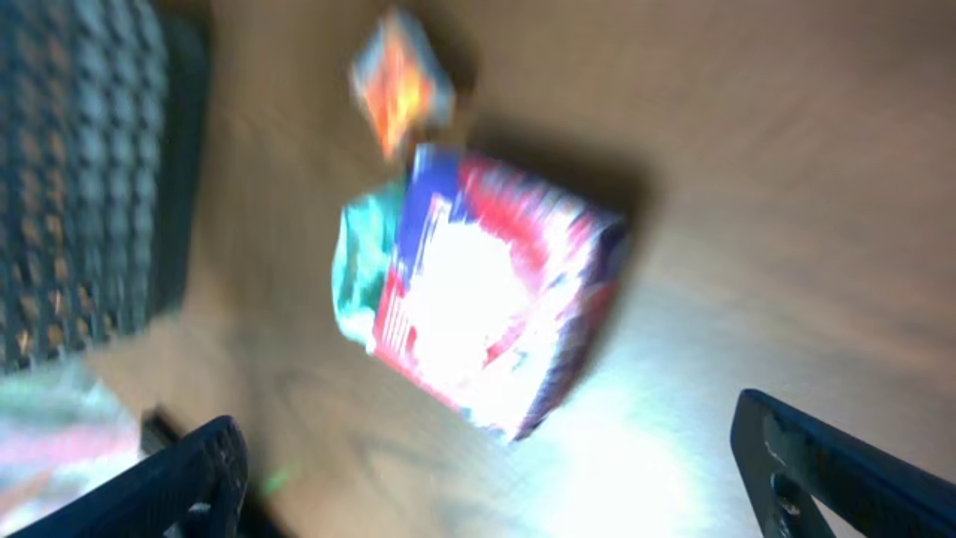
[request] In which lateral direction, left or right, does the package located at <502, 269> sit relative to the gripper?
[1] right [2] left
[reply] [1]
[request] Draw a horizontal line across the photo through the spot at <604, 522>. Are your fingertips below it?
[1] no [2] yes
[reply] [1]
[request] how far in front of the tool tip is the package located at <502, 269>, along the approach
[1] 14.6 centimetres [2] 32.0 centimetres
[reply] [1]
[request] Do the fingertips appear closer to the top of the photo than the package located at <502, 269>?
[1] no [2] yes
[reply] [1]
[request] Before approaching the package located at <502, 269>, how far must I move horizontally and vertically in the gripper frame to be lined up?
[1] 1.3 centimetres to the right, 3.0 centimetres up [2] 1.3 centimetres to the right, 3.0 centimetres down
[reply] [2]
